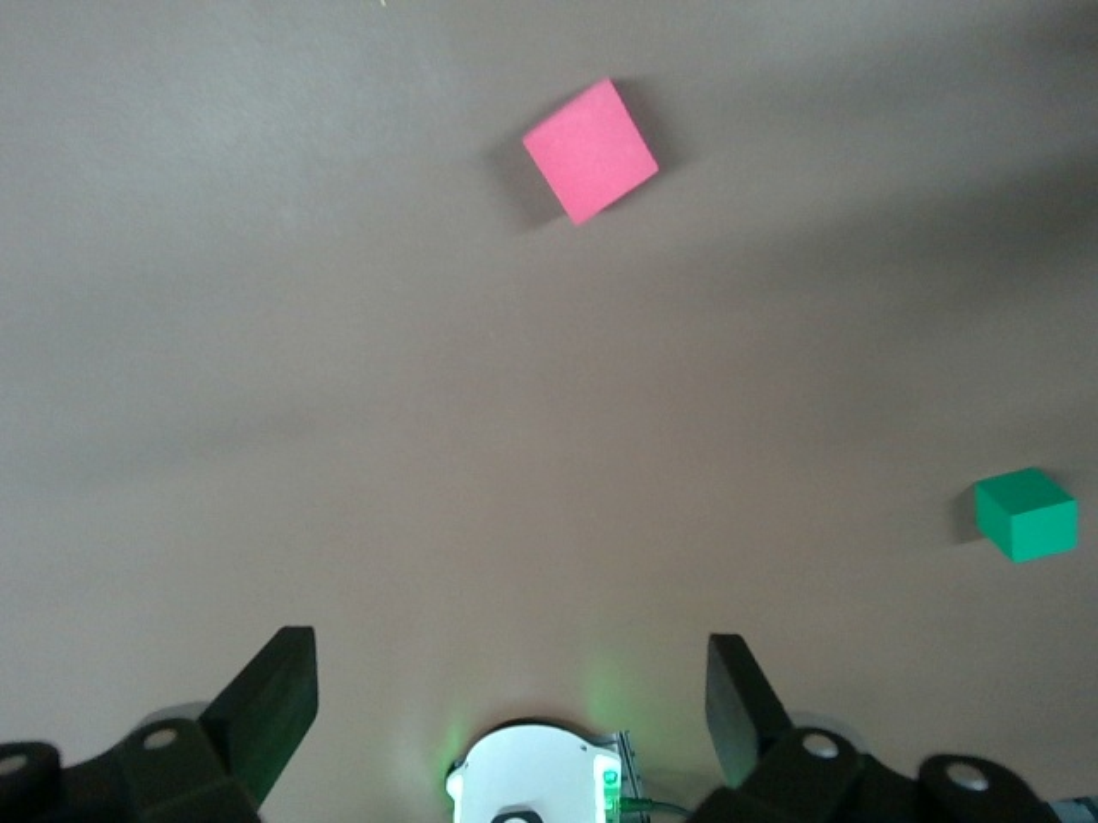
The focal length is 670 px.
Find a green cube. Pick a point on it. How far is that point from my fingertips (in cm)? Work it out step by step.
Where the fingertips would meet: at (512, 670), depth ≈ 16.4 cm
Green cube: at (1026, 515), depth ≈ 51.4 cm
Ahead = object depth - fingertip depth = 51.4 - 16.4 = 35.0 cm
Right of the fingertips ≈ 37.9 cm
Down from the fingertips ≈ 1.3 cm
Straight-line distance = √(ahead² + right² + down²) = √(35.0² + 37.9² + 1.3²) = 51.6 cm
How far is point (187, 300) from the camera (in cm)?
48.7
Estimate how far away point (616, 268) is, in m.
0.477
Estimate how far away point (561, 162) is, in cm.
39.3
